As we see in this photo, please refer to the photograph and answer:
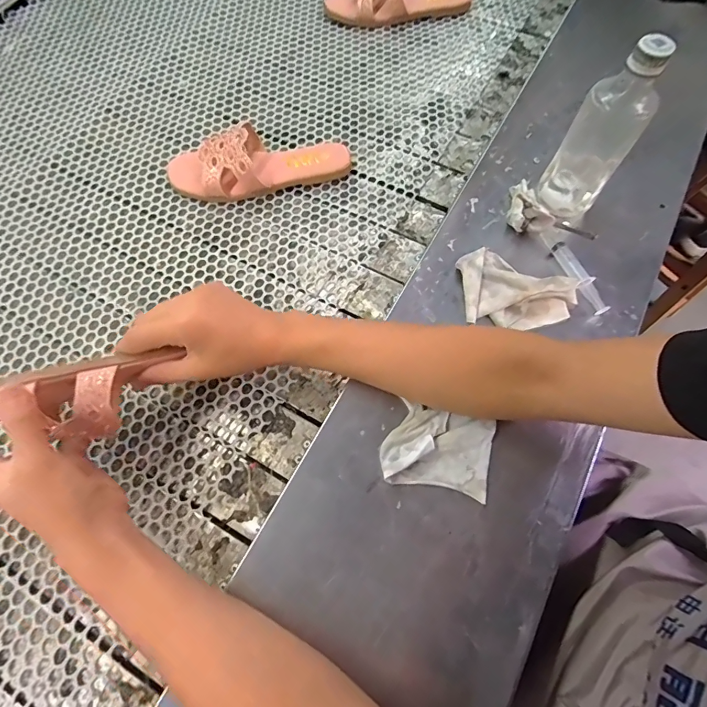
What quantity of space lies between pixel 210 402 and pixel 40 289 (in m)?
0.269

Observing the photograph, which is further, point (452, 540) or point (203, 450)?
point (203, 450)

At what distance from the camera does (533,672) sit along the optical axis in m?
0.414

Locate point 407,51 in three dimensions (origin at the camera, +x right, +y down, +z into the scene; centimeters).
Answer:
(8.7, -48.5, 64.1)

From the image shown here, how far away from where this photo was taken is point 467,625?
0.336m

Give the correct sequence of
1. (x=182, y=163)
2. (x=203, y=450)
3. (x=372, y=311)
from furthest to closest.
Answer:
(x=182, y=163) > (x=372, y=311) > (x=203, y=450)

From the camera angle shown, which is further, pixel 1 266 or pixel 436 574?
pixel 1 266

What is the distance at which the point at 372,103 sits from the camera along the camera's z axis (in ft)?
1.967

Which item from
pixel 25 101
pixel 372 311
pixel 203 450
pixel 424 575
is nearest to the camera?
pixel 424 575

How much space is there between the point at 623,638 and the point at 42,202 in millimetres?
855

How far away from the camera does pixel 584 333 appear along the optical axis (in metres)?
0.421

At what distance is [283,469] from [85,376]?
0.646ft

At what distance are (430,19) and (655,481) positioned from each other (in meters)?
0.769

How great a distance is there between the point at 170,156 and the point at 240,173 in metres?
0.144

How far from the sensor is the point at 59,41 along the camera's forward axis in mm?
670

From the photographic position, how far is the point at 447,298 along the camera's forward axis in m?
0.451

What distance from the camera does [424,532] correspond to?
360mm

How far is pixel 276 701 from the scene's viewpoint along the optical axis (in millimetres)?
262

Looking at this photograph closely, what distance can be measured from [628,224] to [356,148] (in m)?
0.363

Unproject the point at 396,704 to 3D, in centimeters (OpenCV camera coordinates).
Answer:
(3.4, 27.9, 31.7)

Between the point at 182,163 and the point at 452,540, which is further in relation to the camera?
the point at 182,163

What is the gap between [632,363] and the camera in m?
0.273

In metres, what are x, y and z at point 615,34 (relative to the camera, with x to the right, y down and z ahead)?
(0.348, -0.423, 0.530)
